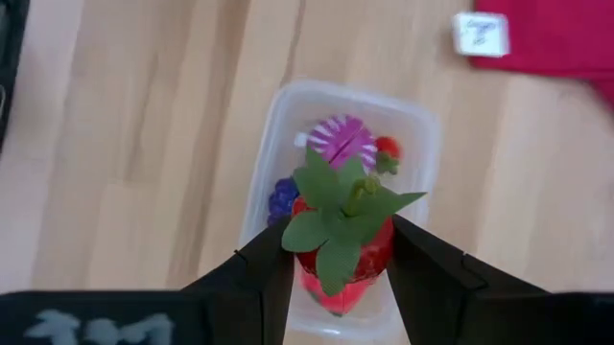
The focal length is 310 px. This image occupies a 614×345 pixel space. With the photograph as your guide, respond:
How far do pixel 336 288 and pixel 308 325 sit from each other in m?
0.176

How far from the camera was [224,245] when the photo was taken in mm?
266

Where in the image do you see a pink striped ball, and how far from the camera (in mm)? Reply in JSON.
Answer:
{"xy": [342, 137], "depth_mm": 227}

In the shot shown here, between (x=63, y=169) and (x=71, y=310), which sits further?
(x=63, y=169)

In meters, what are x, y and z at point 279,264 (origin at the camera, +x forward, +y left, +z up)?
(0.074, 0.007, -0.021)

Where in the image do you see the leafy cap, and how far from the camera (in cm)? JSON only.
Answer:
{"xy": [342, 207], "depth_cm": 8.4}

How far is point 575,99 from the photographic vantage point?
274 mm

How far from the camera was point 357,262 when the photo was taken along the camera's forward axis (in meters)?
0.079

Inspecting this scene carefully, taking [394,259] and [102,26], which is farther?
[102,26]

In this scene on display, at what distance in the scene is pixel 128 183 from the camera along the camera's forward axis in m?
0.265

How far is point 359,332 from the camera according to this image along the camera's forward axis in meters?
0.220

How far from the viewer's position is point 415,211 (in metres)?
0.270

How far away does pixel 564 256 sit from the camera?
0.896 ft

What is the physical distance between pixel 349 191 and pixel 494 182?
24.1 centimetres

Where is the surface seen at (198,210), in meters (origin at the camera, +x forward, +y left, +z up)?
(0.266, 0.094, -0.031)

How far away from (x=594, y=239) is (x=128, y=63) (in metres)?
0.440

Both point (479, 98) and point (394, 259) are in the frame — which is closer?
point (394, 259)

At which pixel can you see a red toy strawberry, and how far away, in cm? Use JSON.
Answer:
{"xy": [342, 259], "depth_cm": 7.8}

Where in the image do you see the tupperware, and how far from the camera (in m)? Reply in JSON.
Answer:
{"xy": [287, 105], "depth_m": 0.264}

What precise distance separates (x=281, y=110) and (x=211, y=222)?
0.113 metres

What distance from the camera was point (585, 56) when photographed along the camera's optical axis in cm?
26.5
